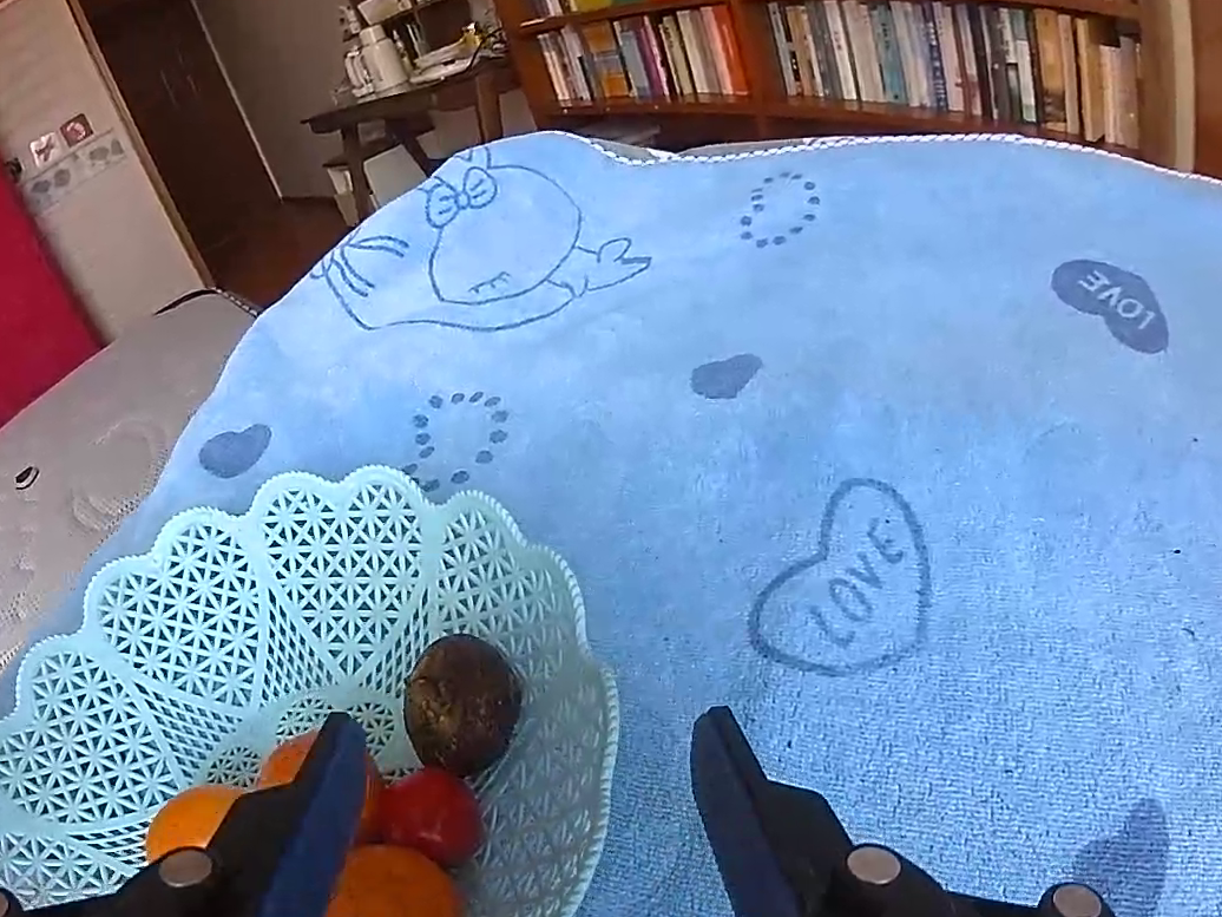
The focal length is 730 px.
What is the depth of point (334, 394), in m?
0.34
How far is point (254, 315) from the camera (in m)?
1.82
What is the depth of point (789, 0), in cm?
107.7
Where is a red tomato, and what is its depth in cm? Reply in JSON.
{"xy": [427, 812], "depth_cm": 18.9}
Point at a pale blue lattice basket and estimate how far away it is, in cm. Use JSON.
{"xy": [211, 647], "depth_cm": 26.0}
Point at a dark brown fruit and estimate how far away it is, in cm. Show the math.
Pixel: (460, 695)
Endpoints: (440, 767), (482, 639)
Size in pixels = √((482 - 440)² + (767 - 639)²) = 135 px
Actual size ≈ 4.0 cm
Depth = focal length × actual size / size in pixels = 730 × 4.0 / 135 = 21.6 cm
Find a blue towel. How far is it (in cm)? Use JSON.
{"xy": [958, 460], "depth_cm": 23.6}
